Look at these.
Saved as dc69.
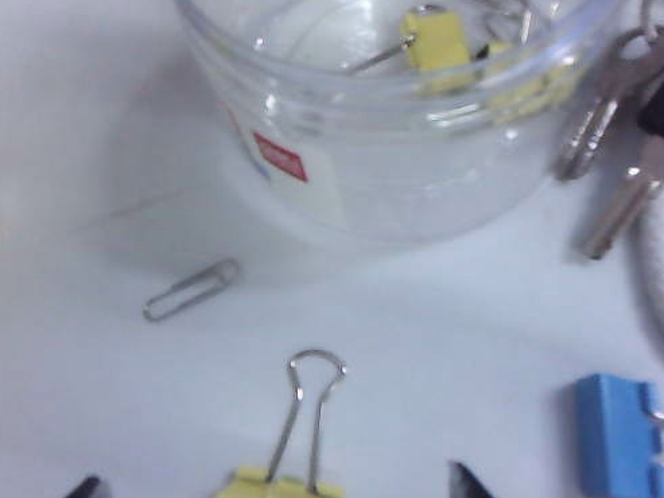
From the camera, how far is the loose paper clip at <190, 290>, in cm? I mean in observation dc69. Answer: Looks like 16.6 centimetres.
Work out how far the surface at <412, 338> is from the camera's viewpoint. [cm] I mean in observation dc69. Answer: I'd say 15.4 centimetres.
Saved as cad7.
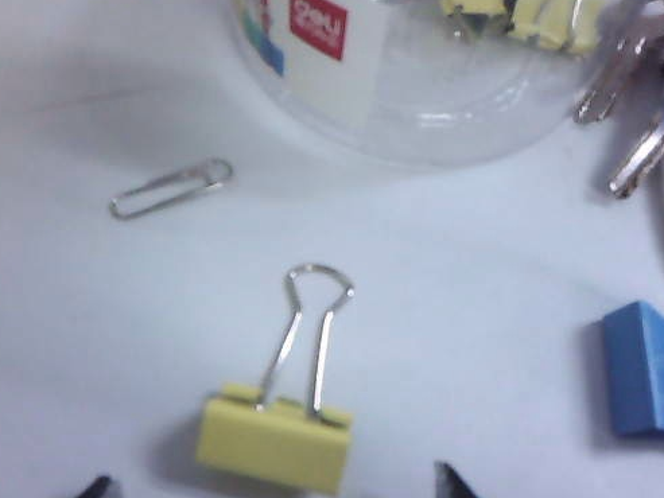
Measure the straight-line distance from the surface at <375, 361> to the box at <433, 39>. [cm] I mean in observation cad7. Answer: 9.0 centimetres
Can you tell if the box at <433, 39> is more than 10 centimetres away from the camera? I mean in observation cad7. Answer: yes
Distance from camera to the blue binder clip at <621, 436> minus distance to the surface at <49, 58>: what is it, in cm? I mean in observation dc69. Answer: That's about -7.2 centimetres.
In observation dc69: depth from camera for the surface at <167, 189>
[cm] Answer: About 17.9 centimetres from the camera.
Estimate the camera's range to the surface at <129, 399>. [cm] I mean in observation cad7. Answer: 11.9 centimetres, roughly.
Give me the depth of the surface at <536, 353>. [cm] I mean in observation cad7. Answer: About 12.9 centimetres.
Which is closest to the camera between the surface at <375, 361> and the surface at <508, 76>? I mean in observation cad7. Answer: That would be the surface at <375, 361>.
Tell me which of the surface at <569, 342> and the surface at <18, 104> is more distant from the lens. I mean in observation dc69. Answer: My answer is the surface at <18, 104>.
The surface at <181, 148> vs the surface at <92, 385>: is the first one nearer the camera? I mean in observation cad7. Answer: no
